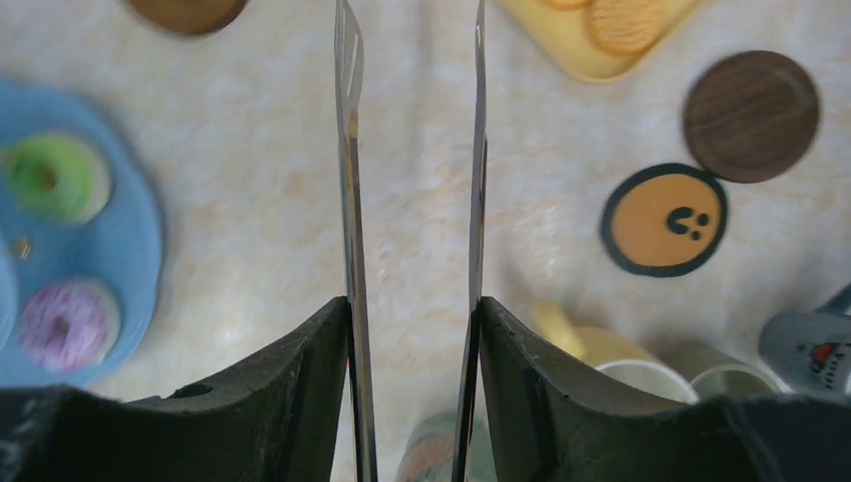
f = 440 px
A gripper closing on the brown coaster at column 752, row 104 needs an opening of about 90 millimetres.
A string stretched from the brown coaster at column 752, row 104 to the orange biscuit at column 624, row 20 would measure 107 millimetres.
The camera's distance to the orange biscuit at column 624, row 20 comes out to 292 millimetres.
